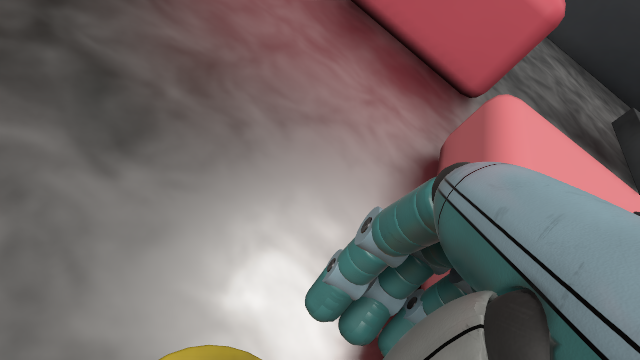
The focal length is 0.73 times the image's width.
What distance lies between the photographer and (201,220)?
0.287 metres

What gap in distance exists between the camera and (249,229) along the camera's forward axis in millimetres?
302

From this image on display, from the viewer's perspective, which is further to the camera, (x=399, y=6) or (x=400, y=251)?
(x=399, y=6)

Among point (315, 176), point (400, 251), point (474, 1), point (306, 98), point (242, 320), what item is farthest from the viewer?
point (474, 1)

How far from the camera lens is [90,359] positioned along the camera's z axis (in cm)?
21.0

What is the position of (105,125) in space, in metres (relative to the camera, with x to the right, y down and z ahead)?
(-0.132, -0.033, 0.290)

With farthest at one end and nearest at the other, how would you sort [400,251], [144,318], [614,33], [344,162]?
[614,33]
[344,162]
[144,318]
[400,251]

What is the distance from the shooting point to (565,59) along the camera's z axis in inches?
44.09

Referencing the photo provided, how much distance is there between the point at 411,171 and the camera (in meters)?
0.450

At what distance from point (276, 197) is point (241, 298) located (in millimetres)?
85

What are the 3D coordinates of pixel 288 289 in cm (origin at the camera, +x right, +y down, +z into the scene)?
(-1.9, 6.8, 29.1)

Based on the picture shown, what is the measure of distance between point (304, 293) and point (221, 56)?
214 mm

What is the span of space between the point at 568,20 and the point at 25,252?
1.225 meters

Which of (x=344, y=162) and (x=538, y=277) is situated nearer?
(x=538, y=277)

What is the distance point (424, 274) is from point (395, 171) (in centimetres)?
23.4

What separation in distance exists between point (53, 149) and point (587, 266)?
0.878 feet

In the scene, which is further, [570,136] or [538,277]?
[570,136]

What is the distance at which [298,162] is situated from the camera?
0.368 meters

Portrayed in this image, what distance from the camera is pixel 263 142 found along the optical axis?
14.16 inches

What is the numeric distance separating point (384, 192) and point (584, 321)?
1.105ft

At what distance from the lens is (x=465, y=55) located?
584mm

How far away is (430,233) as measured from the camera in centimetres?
15.7

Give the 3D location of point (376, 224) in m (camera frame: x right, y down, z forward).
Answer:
(0.022, 0.017, 0.182)
